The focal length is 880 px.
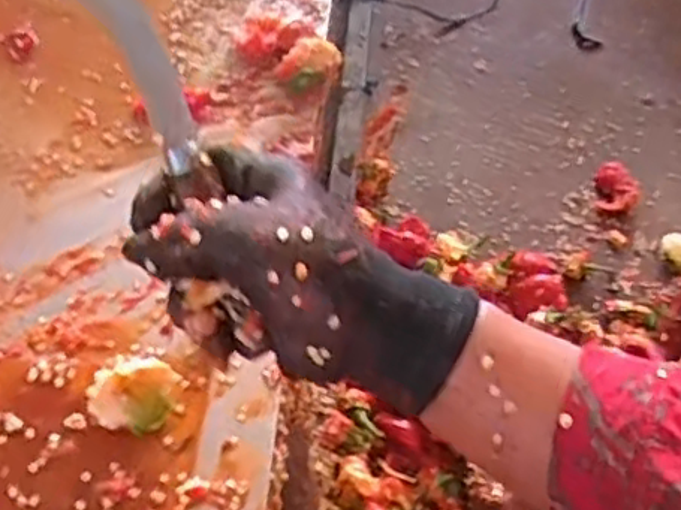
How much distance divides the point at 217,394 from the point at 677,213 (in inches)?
29.46

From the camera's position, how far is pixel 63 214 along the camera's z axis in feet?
1.923

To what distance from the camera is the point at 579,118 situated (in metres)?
1.127

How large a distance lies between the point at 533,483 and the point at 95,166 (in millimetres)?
385

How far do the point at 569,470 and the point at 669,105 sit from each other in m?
0.915

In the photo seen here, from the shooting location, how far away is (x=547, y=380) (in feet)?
1.125

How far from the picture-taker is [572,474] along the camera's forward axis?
13.45 inches

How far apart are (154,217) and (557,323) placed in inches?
26.30

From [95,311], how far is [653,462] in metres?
0.344

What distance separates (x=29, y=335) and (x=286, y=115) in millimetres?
226

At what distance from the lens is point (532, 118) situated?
1.116 metres

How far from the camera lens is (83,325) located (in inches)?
21.02

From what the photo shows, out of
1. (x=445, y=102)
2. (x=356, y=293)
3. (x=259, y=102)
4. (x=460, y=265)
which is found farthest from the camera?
(x=445, y=102)

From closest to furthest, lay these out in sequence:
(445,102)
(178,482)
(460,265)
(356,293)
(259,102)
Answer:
(356,293)
(178,482)
(259,102)
(460,265)
(445,102)

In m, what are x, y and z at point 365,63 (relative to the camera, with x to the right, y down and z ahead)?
(0.034, -0.250, 1.158)

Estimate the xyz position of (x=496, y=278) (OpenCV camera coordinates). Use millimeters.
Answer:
(173, 27, 970)

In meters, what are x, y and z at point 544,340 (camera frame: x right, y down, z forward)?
(0.083, 0.035, 0.355)

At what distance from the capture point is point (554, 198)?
3.524 feet

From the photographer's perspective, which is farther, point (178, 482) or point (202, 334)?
point (178, 482)

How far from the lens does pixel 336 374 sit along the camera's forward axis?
36.2 cm

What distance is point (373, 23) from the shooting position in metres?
1.196

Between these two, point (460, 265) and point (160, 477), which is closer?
point (160, 477)

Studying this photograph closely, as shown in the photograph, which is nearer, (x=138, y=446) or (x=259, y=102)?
(x=138, y=446)
